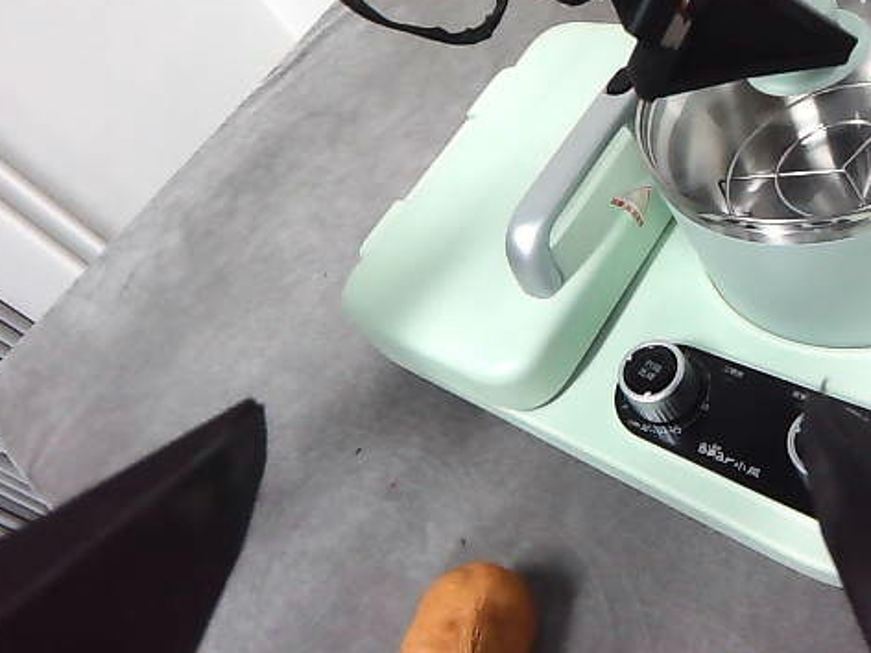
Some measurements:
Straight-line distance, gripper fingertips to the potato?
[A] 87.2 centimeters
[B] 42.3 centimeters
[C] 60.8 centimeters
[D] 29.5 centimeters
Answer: D
